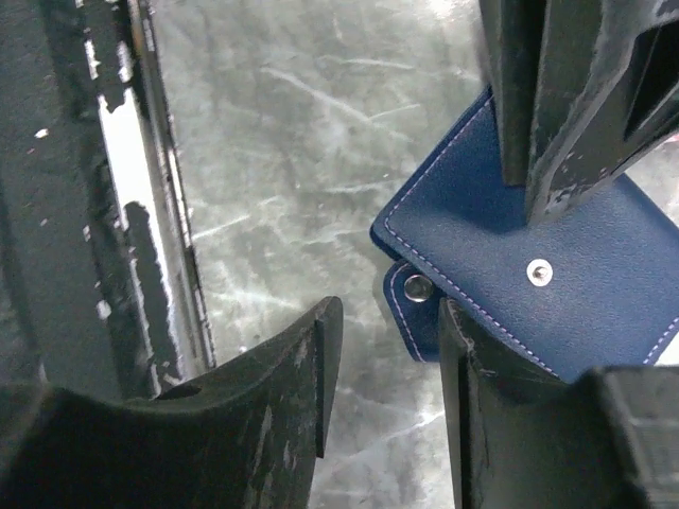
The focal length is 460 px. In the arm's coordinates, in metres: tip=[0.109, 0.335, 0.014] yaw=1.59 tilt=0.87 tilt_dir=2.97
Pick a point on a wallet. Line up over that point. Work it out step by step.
Wallet: at (581, 286)
Where the gripper would land: (386, 308)
Gap right in the picture ≈ 0.063 m
Gap up in the picture ≈ 0.007 m
Picture right, in the arm's axes = (cos(yaw), sin(yaw)) = (cos(1.59), sin(1.59)) = (-0.019, 1.000)
Picture up, in the arm's axes = (-sin(yaw), cos(yaw)) = (-1.000, -0.019)
Move = gap right · picture right + gap up · picture up = 0.063 · (-0.019, 1.000) + 0.007 · (-1.000, -0.019) = (-0.008, 0.063) m
Target = tip + move = (0.109, 0.335) + (-0.008, 0.063) = (0.101, 0.398) m
Distance to move = √((-0.008)² + 0.063²) = 0.064 m
Lined up before the move (within 0.02 m)? 0.064 ≥ 0.02, so no
